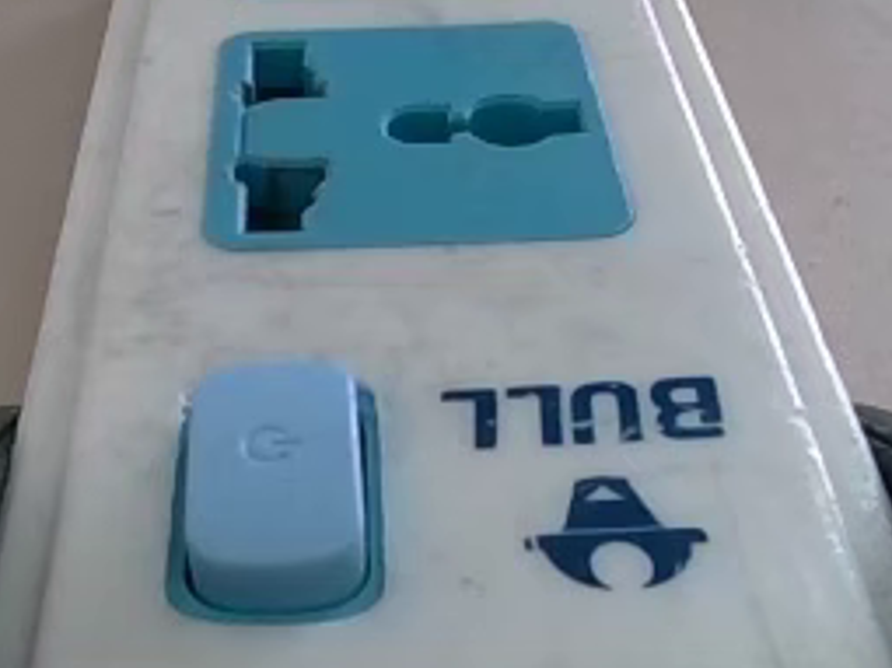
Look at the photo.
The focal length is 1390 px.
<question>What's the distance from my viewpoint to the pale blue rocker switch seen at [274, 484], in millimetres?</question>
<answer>~83 millimetres</answer>
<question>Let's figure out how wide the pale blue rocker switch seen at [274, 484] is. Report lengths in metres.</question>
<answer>~0.012 metres</answer>
